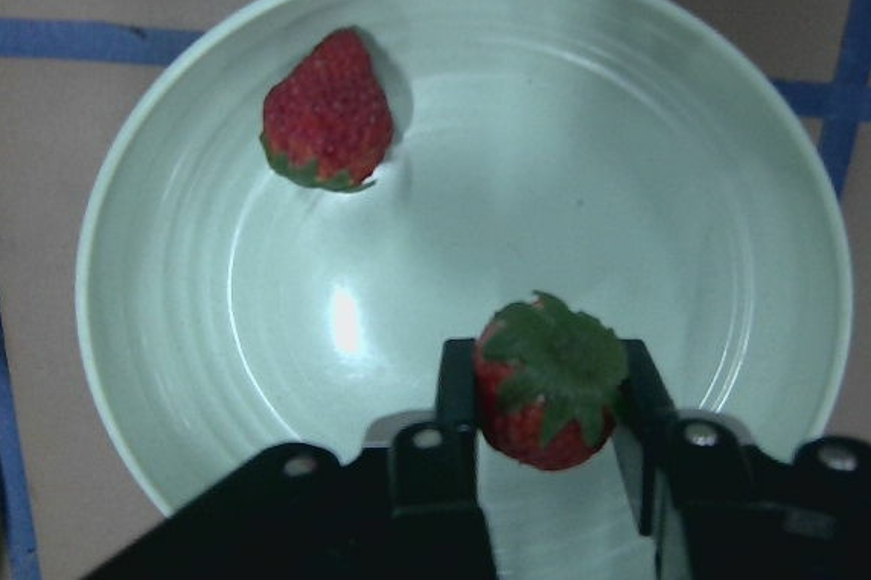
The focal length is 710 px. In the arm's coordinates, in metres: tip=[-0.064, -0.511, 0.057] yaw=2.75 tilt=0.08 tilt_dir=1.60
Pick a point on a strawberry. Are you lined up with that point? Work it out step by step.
Strawberry: pixel (328, 130)
Spot straight below the gripper: (546, 384)
Gap right in the picture ≈ -0.049 m
Gap up in the picture ≈ 0.055 m
Picture right, in the arm's axes = (cos(yaw), sin(yaw)) = (cos(2.75), sin(2.75)) = (-0.924, 0.382)
Picture up, in the arm's axes = (-sin(yaw), cos(yaw)) = (-0.382, -0.924)
Move = gap right × picture right + gap up × picture up = -0.049 × (-0.924, 0.382) + 0.055 × (-0.382, -0.924) = (0.024, -0.070) m
Target = tip + move = (-0.064, -0.511) + (0.024, -0.070) = (-0.040, -0.581) m
Distance to move = √(0.024² + (-0.070)²) = 0.074 m
Lined up (within 0.02 m)? 0.074 ≥ 0.02, so no
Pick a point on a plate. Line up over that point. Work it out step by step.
Plate: pixel (593, 152)
Spot straight below the gripper: (546, 384)
Gap right in the picture ≈ 0.015 m
Gap up in the picture ≈ 0.044 m
Picture right, in the arm's axes = (cos(yaw), sin(yaw)) = (cos(2.75), sin(2.75)) = (-0.924, 0.382)
Picture up, in the arm's axes = (-sin(yaw), cos(yaw)) = (-0.382, -0.924)
Move = gap right × picture right + gap up × picture up = 0.015 × (-0.924, 0.382) + 0.044 × (-0.382, -0.924) = (-0.031, -0.035) m
Target = tip + move = (-0.064, -0.511) + (-0.031, -0.035) = (-0.095, -0.546) m
Distance to move = √((-0.031)² + (-0.035)²) = 0.047 m
Lined up before moving (within 0.02 m)? 0.047 ≥ 0.02, so no
